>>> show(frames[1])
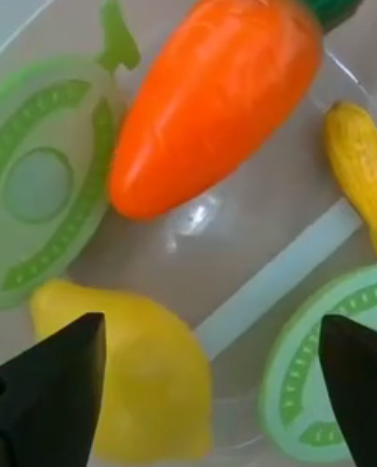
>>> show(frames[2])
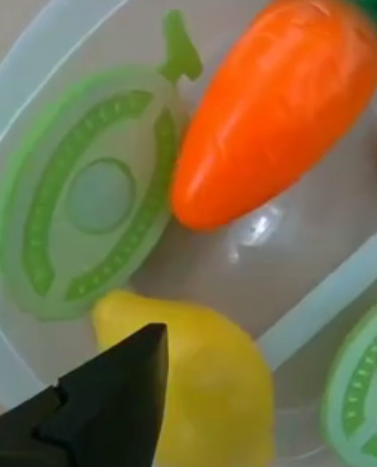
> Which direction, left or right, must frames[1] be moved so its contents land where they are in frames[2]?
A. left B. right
B
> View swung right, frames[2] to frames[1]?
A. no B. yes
B
